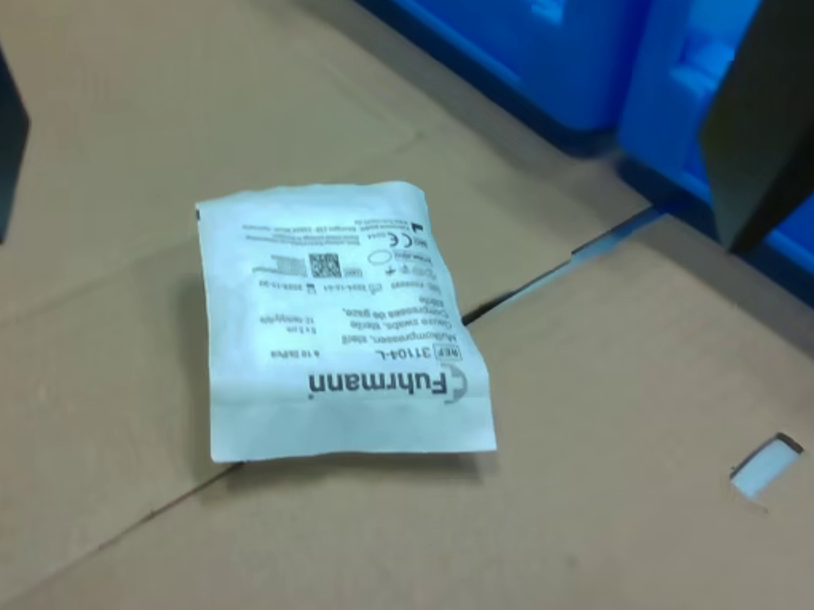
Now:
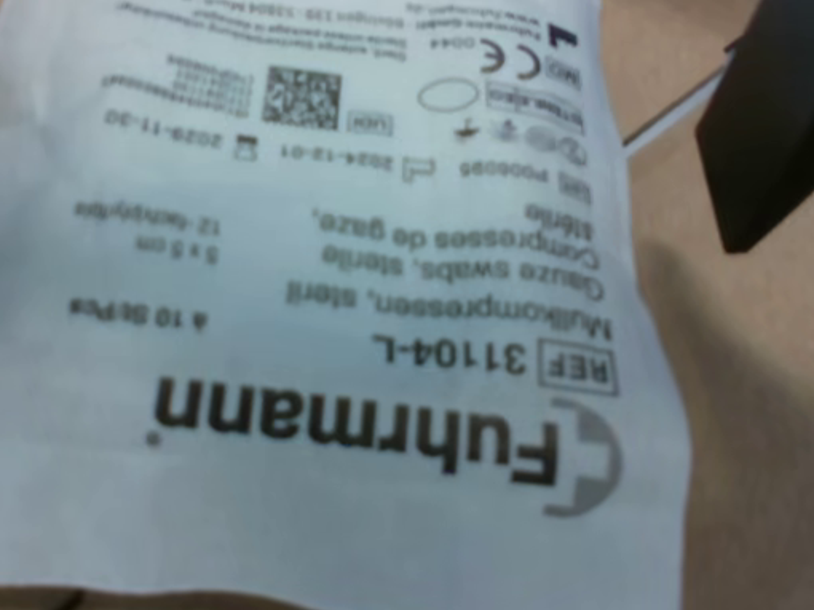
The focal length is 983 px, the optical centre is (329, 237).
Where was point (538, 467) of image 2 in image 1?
[440, 387]
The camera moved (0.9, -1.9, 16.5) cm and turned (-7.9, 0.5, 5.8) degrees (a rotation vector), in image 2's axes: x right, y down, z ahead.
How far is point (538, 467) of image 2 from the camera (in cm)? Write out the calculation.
In image 1: (440, 387)
Lens distortion: small
Corrected for the turn = (440, 387) rotated by (7.9, -0.5, -5.8) degrees = (438, 239)
Parallax in y = 239 - 467 = -228 px
Pixels from centre = 239 - 237 = 2 px
Depth = (focal length * move down - pixels from centre * move ahead) / parallax = (983 * (-1.9) - 2 * 16.5) / (-228) = (-1867.7 - 33) / (-228) = -1900.7 / (-228) = 8.3 cm
